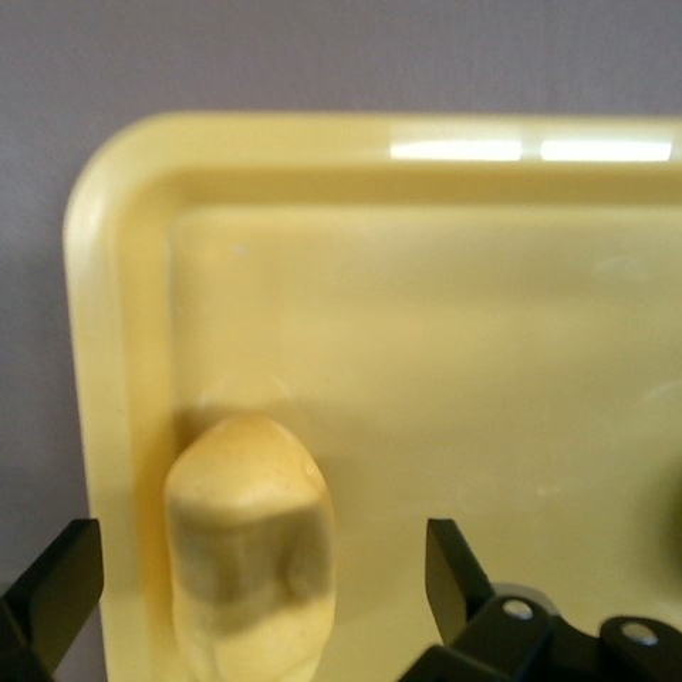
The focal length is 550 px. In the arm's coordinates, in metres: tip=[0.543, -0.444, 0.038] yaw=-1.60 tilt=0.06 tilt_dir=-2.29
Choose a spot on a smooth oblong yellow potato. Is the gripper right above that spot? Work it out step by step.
Smooth oblong yellow potato: at (250, 546)
Going straight down, the gripper lands at: (265, 546)
Offset right in the image ≈ -0.005 m
Offset up in the image ≈ 0.001 m
Image right, in the arm's axes = (cos(yaw), sin(yaw)) = (cos(-1.60), sin(-1.60)) = (-0.029, -1.000)
Image up, in the arm's axes = (-sin(yaw), cos(yaw)) = (1.000, -0.029)
Move = offset right × image right + offset up × image up = -0.005 × (-0.029, -1.000) + 0.001 × (1.000, -0.029) = (0.001, 0.005) m
New position = tip + move = (0.543, -0.444) + (0.001, 0.005) = (0.544, -0.439) m
Length of the move = √(0.001² + 0.005²) = 0.005 m
Lined up (within 0.02 m)? 0.005 < 0.02, so yes
